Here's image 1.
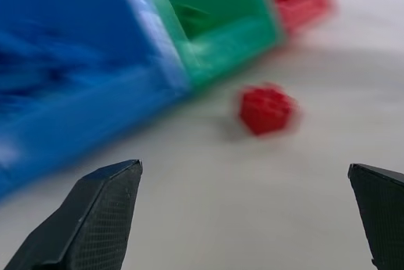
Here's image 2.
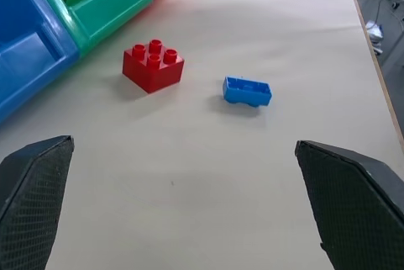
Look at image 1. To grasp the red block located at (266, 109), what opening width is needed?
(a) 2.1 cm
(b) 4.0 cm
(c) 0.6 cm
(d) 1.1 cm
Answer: b
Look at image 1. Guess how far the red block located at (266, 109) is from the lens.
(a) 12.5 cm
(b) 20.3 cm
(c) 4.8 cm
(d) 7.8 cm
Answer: b
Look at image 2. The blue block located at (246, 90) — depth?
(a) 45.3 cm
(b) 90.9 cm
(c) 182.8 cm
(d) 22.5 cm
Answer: d
